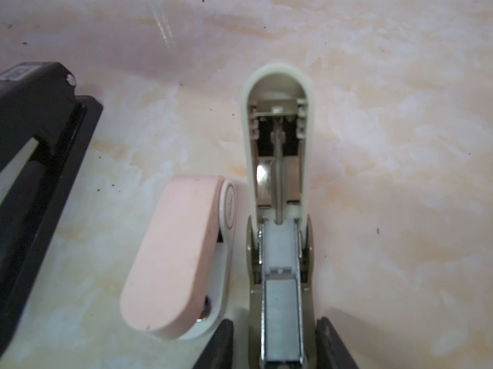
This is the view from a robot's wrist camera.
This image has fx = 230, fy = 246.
<question>Which way should the long black stapler located at (10, 196) slide to reach the farther side edge of the photo, right or left? Return JSON.</question>
<answer>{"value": "right"}</answer>
<question>To line the pink stapler located at (175, 255) up vertically with the long black stapler located at (10, 196) in the picture, must the pink stapler located at (175, 255) slide to the left? Return JSON.</question>
<answer>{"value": "yes"}</answer>
<question>Were the photo printed and hung upside down on a wall, which of the long black stapler located at (10, 196) or the pink stapler located at (175, 255) would be seen nearer the floor? Return JSON.</question>
<answer>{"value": "the long black stapler"}</answer>
